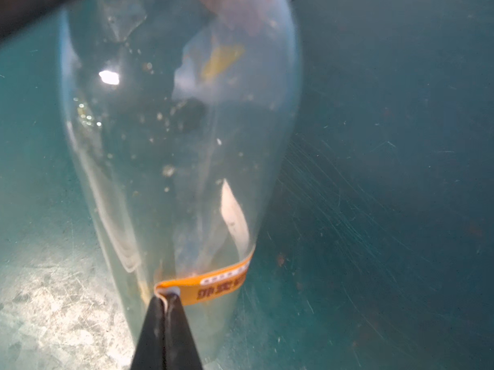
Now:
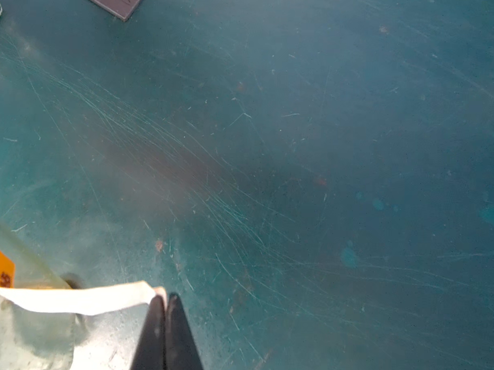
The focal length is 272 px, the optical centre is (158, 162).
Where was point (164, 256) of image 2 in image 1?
[285, 272]
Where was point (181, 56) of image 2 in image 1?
[321, 72]
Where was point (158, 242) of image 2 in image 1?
[280, 256]
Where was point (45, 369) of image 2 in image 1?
hidden
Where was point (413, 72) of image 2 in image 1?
out of view
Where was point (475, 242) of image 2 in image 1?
out of view
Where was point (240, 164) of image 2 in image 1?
[378, 194]
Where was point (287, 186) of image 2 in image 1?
[432, 227]
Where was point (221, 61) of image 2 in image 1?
[366, 82]
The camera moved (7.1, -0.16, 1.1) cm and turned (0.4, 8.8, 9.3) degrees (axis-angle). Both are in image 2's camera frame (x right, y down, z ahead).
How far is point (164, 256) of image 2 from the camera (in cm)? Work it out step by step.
Same point in image 1: (285, 272)
Lens distortion: small, but non-square pixels can throw off triangulation
Depth by eye ~ 21.0 cm
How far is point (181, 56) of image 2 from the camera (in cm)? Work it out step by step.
Same point in image 1: (321, 72)
Lens distortion: small, but non-square pixels can throw off triangulation
Depth by eye ~ 24.6 cm
